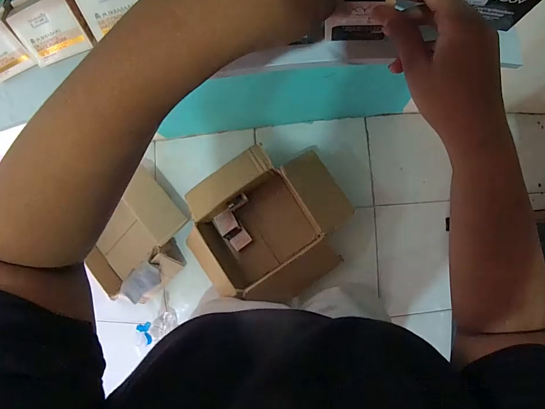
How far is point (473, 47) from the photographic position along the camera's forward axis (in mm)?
193

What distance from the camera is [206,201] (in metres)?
0.888

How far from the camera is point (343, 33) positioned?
0.903ft

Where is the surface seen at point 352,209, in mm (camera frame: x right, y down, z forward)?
(202, 12, 885)

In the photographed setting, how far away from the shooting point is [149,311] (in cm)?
93.9

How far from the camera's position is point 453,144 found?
0.229 metres

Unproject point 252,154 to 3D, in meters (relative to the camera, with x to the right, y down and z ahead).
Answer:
(-0.049, -0.125, 0.891)

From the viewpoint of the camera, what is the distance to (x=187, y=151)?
983 millimetres

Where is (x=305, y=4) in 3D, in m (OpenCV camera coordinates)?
(0.017, -0.101, 0.159)

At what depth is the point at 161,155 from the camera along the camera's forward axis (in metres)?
1.005

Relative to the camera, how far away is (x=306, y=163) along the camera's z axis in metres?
0.869

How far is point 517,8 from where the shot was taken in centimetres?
21.9
